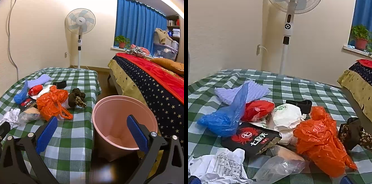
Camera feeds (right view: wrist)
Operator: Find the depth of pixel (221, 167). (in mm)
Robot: about 183 mm
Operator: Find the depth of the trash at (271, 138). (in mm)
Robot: about 261 mm
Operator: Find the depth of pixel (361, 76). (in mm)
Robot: about 999 mm
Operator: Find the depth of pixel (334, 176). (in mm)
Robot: about 212 mm
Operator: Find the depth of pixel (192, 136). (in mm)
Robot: about 260 mm
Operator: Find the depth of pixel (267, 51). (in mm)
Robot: about 1645 mm
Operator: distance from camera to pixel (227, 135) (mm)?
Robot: about 259 mm
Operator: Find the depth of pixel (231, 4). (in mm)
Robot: about 641 mm
